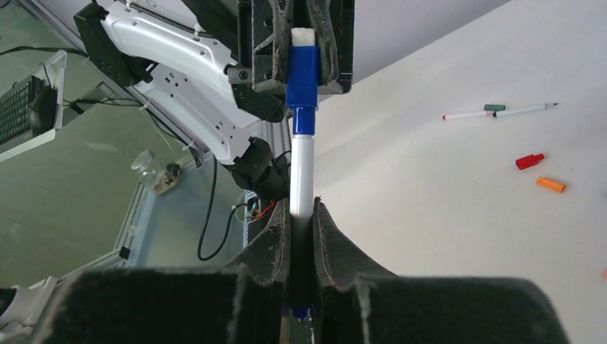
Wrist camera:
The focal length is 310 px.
Operator: Which of the two, the spot at pixel (149, 69) or the spot at pixel (93, 223), is further from the camera?
Robot: The spot at pixel (93, 223) is further away.
Operator: Hey, which is nearer the camera, the spot at pixel (319, 188) or the spot at pixel (231, 61)?
Robot: I'd say the spot at pixel (231, 61).
Operator: Estimate how far from the lens the spot at pixel (584, 19) is.
Robot: Around 21.6 in.
